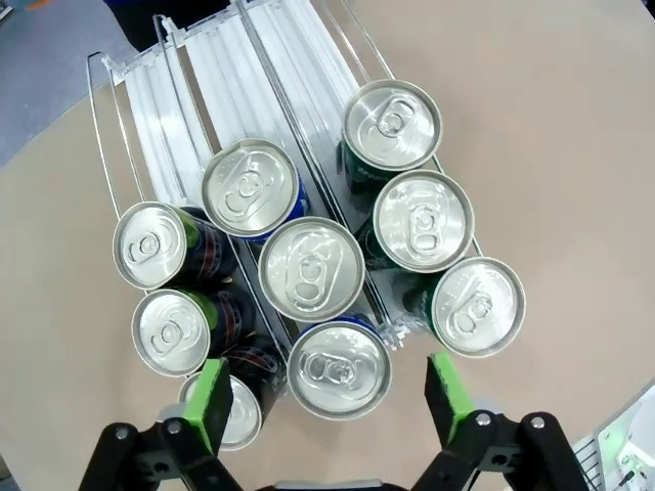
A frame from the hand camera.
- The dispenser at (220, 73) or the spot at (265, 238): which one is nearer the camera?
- the spot at (265, 238)
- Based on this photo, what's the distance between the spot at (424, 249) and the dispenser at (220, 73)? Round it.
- about 0.27m
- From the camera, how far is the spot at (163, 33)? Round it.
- about 0.33m
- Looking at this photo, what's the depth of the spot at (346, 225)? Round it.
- about 0.31m
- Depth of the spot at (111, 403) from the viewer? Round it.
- about 0.32m
